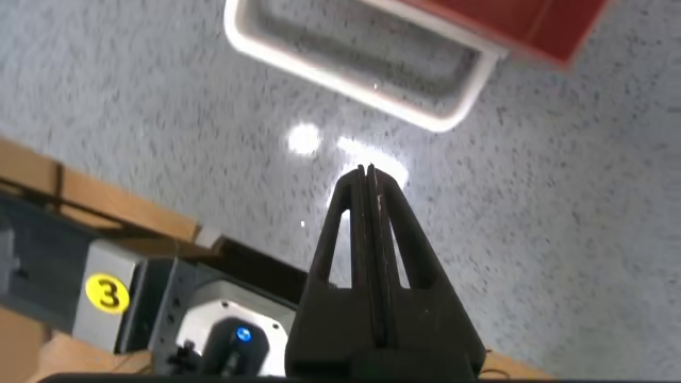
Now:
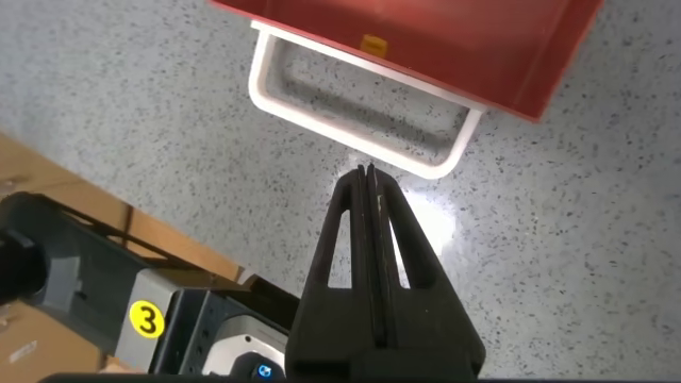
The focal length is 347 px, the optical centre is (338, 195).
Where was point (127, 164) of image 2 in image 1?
[64, 119]
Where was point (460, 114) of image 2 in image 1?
[463, 59]
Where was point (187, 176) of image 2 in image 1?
[145, 132]
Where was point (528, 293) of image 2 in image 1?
[516, 243]
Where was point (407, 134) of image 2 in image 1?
[404, 82]
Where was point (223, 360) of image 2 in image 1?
[199, 327]
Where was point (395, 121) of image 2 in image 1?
[392, 67]
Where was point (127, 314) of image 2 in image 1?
[82, 289]
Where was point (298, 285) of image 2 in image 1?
[282, 250]
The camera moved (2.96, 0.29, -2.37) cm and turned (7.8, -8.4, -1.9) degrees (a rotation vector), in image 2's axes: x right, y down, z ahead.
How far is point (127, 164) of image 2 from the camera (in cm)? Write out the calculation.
Same point in image 1: (64, 119)
Lens distortion: small
Corrected for the turn = (64, 119) rotated by (-7.8, 8.4, 1.9) degrees = (144, 165)
Disparity in x = 144 − 127 = 17 px
Pixels from centre = 144 − 338 = -194 px
Depth = (focal length × move right − pixels from centre × move ahead) / disparity = (347 × 2.96 − (-194) × (-2.37)) / 17 = (1027.12 − 459.78) / 17 = 567.34 / 17 = 33.4 cm
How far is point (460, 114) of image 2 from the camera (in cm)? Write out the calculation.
Same point in image 1: (463, 59)
Lens distortion: small
Corrected for the turn = (463, 59) rotated by (-7.8, 8.4, 1.9) degrees = (521, 109)
Disparity in x = 521 − 460 = 61 px
Pixels from centre = 521 − 338 = 183 px
Depth = (focal length × move right − pixels from centre × move ahead) / disparity = (347 × 2.96 − 183 × (-2.37)) / 61 = (1027.12 − (-433.71)) / 61 = 1460.83 / 61 = 23.9 cm
